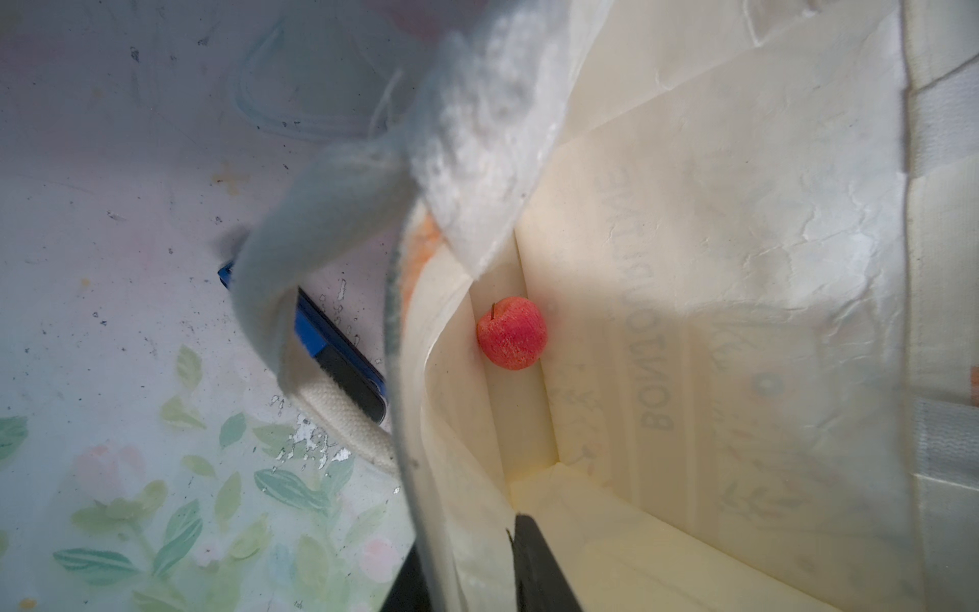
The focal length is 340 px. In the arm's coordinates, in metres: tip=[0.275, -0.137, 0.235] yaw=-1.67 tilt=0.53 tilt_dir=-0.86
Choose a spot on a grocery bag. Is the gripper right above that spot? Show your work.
Grocery bag: pixel (685, 198)
Where the gripper would land: (381, 362)
Offset right in the picture: about 0.168 m
Offset up in the picture: about 0.112 m
Picture right, in the arm's axes = (cos(yaw), sin(yaw)) = (cos(-1.67), sin(-1.67)) = (-0.099, -0.995)
Picture up, in the arm's axes = (-sin(yaw), cos(yaw)) = (0.995, -0.099)
Move = offset right * picture right + offset up * picture up = 0.168 * (-0.099, -0.995) + 0.112 * (0.995, -0.099) = (0.095, -0.178) m
Target = tip + move = (0.275, -0.137) + (0.095, -0.178) = (0.370, -0.315) m
Distance to move = sqrt(0.095^2 + (-0.178)^2) = 0.202 m
Lined up (within 0.02 m)? 0.202 >= 0.02, so no
